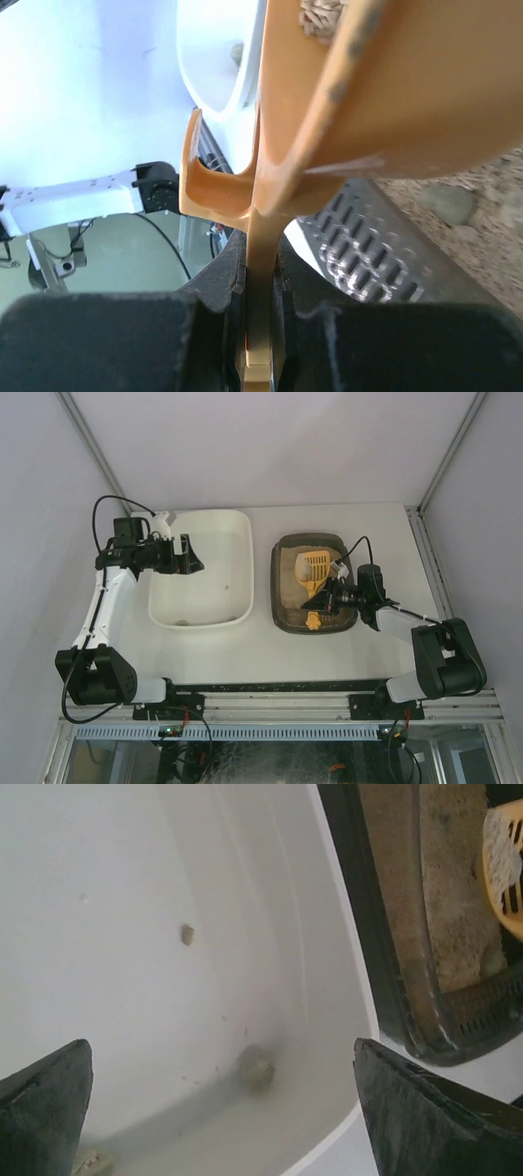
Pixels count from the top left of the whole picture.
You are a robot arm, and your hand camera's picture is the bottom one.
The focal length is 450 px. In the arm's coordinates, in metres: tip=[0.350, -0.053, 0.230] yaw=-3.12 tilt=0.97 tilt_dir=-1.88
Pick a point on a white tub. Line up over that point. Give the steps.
White tub: pixel (87, 891)
Spot straight below the gripper: (107, 1027)
Gap right in the image ~ -0.015 m
Gap up in the image ~ 0.102 m
Image right, in the arm's axes = (cos(yaw), sin(yaw)) = (cos(-3.12), sin(-3.12)) = (-1.000, -0.022)
Image up, in the arm's axes = (-sin(yaw), cos(yaw)) = (0.022, -1.000)
Move = gap right * image right + gap up * image up = -0.015 * (-1.000, -0.022) + 0.102 * (0.022, -1.000) = (0.017, -0.102) m
Target = tip + move = (0.350, -0.053) + (0.017, -0.102) = (0.367, -0.155) m
Length of the move = sqrt(0.017**2 + (-0.102)**2) = 0.103 m
Already lined up (within 0.02 m)? 0.103 >= 0.02, so no
